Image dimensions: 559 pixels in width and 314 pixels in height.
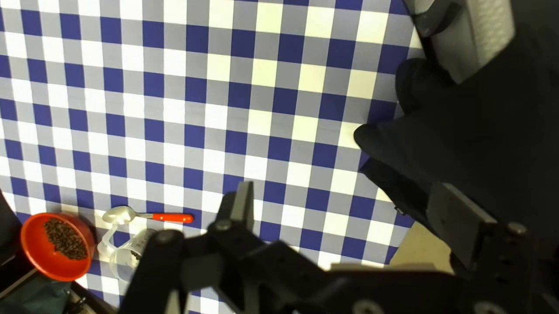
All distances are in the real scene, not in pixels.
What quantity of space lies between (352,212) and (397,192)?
10.5 centimetres

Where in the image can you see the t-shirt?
(481, 130)

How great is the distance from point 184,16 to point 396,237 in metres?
0.55

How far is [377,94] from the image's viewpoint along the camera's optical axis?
1.727 ft

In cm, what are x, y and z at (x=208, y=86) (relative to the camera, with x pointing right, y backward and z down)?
(-12.8, -57.0, -12.8)

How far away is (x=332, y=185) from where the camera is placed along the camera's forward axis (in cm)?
58.9

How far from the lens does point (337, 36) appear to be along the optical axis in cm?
50.9

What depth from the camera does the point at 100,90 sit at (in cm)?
60.7

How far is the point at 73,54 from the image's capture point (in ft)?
1.95

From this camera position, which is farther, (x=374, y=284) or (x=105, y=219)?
(x=105, y=219)

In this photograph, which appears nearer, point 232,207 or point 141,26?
point 232,207

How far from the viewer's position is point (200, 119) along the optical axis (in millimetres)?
591

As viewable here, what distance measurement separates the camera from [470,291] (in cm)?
7.9

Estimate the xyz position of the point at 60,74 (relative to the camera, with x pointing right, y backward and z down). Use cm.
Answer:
(-41.8, -61.1, -16.0)

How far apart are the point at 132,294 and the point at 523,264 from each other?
0.355 feet

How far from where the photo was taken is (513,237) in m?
0.11

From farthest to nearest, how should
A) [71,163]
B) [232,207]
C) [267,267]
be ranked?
[71,163]
[232,207]
[267,267]

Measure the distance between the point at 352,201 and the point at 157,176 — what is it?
387 mm
